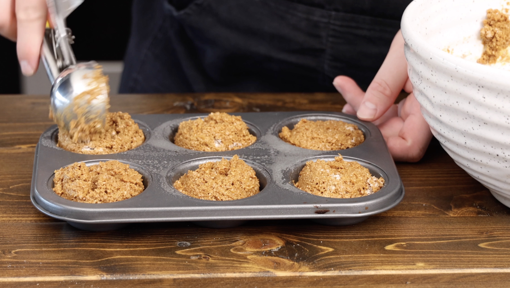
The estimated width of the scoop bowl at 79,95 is 5.8cm.
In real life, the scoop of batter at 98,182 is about 6.4cm long.
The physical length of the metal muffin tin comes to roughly 26.2cm.
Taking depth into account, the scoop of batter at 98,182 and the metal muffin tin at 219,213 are 9.5cm apart.
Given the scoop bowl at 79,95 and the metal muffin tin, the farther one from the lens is the scoop bowl.
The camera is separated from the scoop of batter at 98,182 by 52.0cm.
